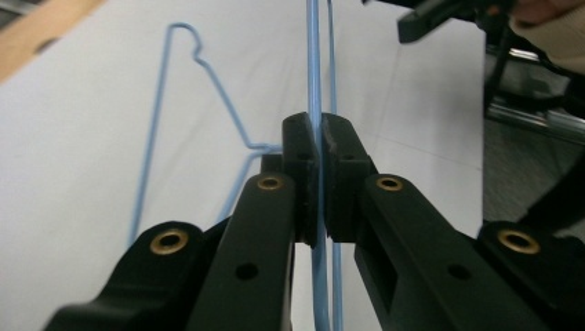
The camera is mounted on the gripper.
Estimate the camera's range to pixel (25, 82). 0.317 m.
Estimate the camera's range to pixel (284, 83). 0.341 m.
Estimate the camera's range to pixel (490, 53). 1.341 m.
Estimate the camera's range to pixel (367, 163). 0.085 m.
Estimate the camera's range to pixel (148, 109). 0.308 m.
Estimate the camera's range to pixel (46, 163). 0.269 m.
